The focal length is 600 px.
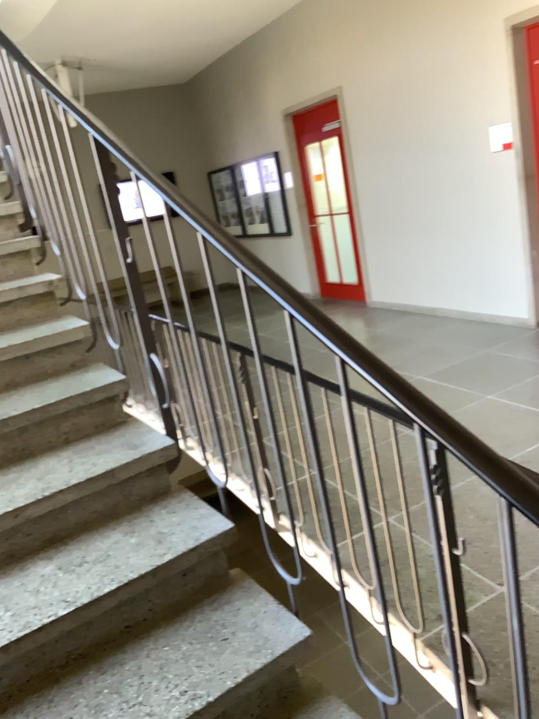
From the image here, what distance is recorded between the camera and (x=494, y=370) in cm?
433

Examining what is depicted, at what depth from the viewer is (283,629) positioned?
4.56 ft

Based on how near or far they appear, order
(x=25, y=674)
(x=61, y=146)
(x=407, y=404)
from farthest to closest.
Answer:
(x=61, y=146), (x=25, y=674), (x=407, y=404)

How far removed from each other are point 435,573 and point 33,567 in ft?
3.81

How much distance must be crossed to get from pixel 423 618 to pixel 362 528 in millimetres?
370

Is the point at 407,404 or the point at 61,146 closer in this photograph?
the point at 407,404

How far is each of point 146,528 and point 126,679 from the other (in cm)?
40

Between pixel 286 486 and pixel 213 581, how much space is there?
63.1 inches

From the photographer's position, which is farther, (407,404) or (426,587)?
(426,587)

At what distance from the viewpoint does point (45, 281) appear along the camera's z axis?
8.17 feet

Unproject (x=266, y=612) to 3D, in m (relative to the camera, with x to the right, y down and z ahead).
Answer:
(0.00, 0.63, 1.46)

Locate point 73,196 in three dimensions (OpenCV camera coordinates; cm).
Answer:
(-65, -52, 201)

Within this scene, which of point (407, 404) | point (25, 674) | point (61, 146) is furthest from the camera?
point (61, 146)

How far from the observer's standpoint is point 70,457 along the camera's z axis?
1842 millimetres

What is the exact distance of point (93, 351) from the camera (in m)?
2.27

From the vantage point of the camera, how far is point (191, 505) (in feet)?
5.73

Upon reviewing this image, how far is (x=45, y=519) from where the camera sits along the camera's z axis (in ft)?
5.42

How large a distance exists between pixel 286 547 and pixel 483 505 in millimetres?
1000

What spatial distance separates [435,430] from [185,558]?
856 millimetres

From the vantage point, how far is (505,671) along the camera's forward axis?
5.61 feet

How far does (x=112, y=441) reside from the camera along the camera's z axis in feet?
6.33

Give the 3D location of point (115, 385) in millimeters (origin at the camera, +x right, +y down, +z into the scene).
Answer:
(-519, 112, 2041)
